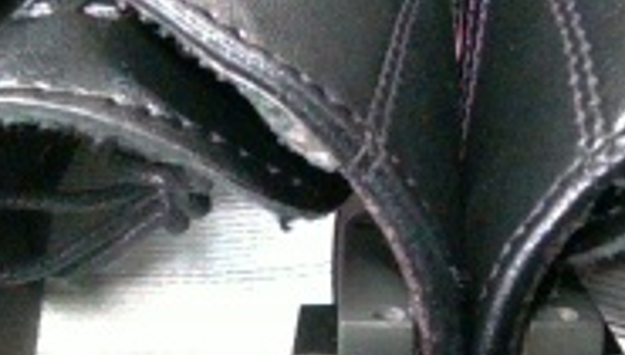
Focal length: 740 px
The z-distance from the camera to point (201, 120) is 3.0 in.
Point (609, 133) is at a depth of 2.7 in.
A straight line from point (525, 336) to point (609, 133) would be 0.9 in long.
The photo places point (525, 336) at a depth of 3.0 in.
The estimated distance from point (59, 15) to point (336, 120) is 1.2 in.
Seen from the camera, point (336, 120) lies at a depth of 3.0 in.
